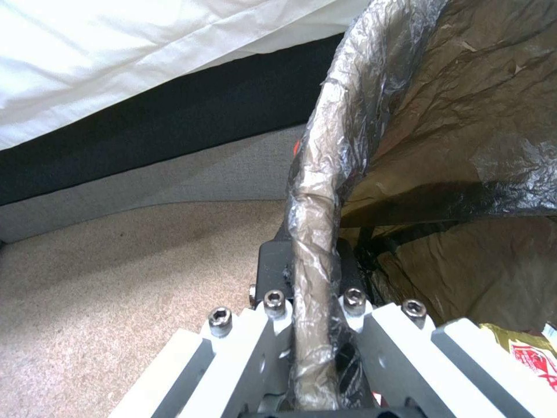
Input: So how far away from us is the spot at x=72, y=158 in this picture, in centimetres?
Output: 52.5cm from the camera.
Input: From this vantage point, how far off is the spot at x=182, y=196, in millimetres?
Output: Roughly 793mm.
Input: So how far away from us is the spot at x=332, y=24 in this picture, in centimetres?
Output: It's about 47.7cm away.
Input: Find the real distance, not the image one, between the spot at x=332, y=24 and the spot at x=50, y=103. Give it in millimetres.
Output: About 448mm apart.
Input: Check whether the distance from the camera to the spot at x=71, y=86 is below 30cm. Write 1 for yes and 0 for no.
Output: 0
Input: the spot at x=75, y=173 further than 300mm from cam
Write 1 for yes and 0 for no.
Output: 1
